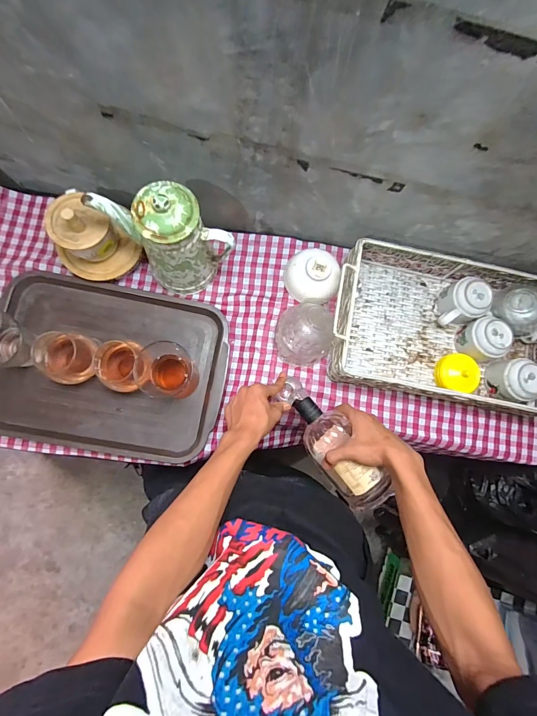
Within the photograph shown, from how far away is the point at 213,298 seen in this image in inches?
26.26

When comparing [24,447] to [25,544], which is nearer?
[24,447]

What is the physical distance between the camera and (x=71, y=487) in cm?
119.0

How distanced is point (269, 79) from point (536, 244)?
19.69 inches

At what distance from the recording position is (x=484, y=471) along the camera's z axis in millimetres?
797

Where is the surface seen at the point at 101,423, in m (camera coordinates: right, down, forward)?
(-0.305, 0.120, 0.604)

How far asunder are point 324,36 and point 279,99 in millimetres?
81

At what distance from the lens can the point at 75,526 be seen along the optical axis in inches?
45.95

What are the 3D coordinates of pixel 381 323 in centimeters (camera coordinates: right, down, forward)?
(22.4, -6.8, 65.7)

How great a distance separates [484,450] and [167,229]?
2.275ft

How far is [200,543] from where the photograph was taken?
347 mm

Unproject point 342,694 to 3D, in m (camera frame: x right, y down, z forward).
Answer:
(0.054, 0.247, 0.244)

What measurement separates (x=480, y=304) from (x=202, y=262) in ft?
1.69

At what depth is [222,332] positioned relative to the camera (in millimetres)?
648

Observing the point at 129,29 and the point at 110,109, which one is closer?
the point at 129,29

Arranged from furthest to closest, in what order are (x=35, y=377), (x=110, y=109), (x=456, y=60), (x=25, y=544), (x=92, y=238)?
(x=25, y=544) > (x=35, y=377) > (x=92, y=238) > (x=110, y=109) > (x=456, y=60)

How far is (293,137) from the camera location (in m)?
0.44

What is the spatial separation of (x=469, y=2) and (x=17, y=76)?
50.1cm

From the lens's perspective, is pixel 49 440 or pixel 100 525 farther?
pixel 100 525

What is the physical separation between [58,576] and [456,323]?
57.54 inches

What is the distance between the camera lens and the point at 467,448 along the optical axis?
643 mm

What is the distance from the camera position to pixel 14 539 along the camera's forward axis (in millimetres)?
1115

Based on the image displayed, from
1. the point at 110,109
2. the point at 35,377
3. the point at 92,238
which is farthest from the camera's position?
the point at 35,377
